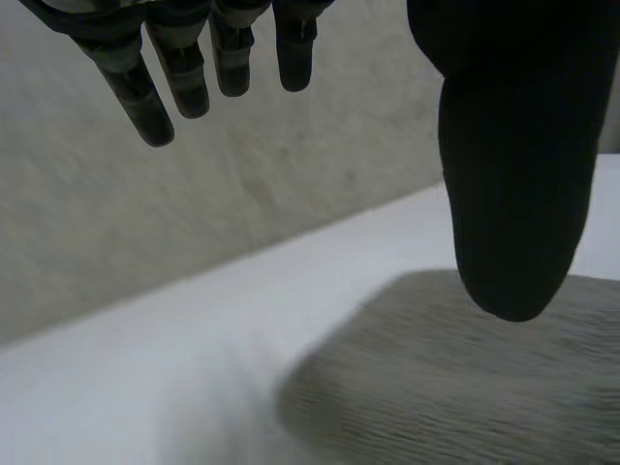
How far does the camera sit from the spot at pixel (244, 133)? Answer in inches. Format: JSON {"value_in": 24.5}
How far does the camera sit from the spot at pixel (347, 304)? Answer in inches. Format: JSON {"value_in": 15.8}
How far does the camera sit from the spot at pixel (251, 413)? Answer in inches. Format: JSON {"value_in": 11.1}
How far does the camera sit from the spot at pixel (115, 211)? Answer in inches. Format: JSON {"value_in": 22.2}
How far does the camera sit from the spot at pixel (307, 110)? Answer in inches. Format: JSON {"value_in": 26.0}
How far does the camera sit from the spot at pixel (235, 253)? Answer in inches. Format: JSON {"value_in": 25.7}
